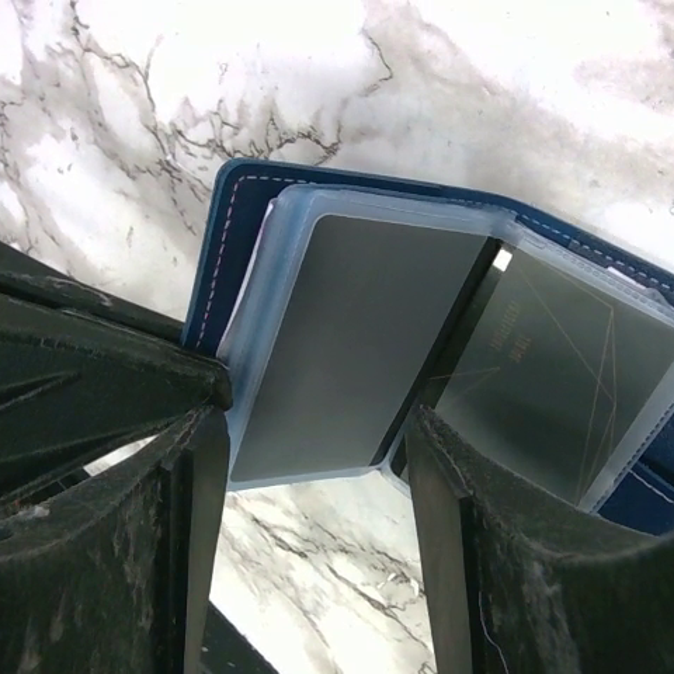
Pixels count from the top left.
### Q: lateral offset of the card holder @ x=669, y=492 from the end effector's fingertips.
8.8 cm to the right

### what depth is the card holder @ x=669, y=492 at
15.1 cm

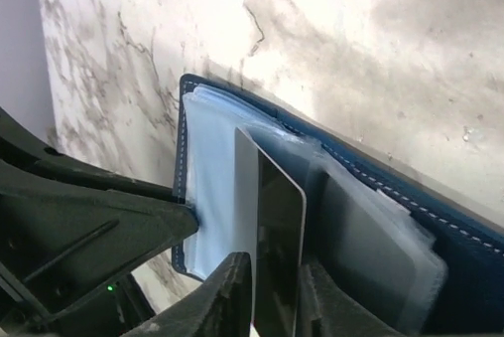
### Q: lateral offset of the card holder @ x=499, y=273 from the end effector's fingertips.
5.4 cm to the right

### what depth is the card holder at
10.0 cm

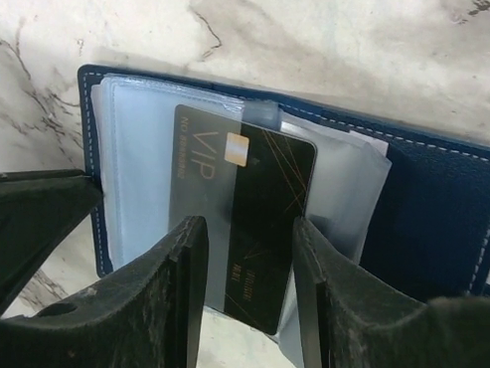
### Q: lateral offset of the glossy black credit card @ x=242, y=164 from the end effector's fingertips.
0.2 cm to the left

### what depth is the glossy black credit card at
15.0 cm

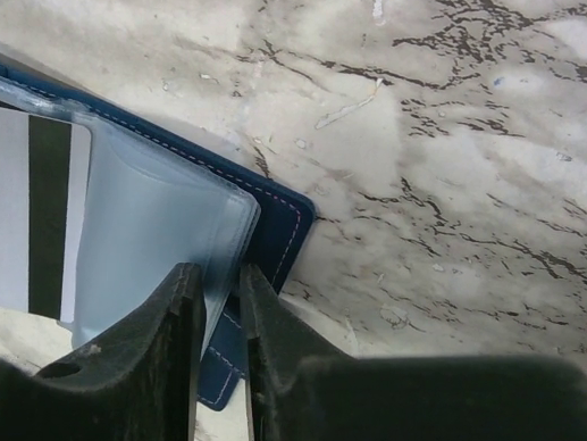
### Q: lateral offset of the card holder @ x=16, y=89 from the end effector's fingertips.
6.0 cm to the left

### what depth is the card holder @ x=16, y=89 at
14.4 cm

